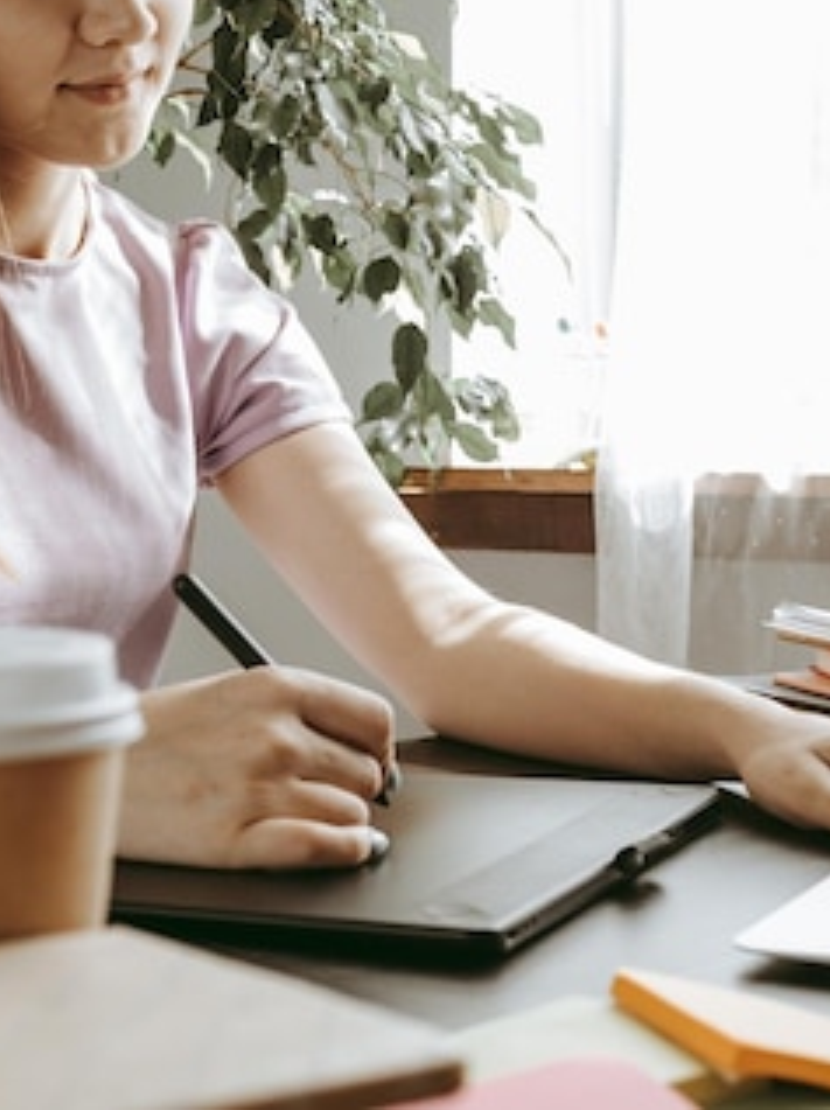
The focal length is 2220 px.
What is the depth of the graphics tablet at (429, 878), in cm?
86.9
